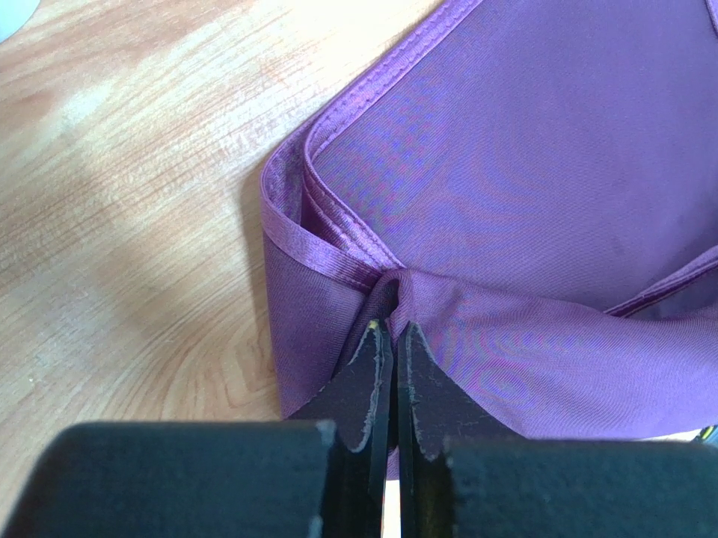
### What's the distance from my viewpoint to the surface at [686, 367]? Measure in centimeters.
16.7 cm

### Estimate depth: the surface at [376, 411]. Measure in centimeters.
8.2 cm

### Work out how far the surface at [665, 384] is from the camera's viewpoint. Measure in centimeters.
16.7 cm

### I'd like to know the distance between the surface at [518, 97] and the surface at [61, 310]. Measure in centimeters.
15.0 cm

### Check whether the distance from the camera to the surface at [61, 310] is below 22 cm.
Yes

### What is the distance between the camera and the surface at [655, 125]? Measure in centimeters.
18.7 cm

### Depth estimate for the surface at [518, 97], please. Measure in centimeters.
16.3 cm

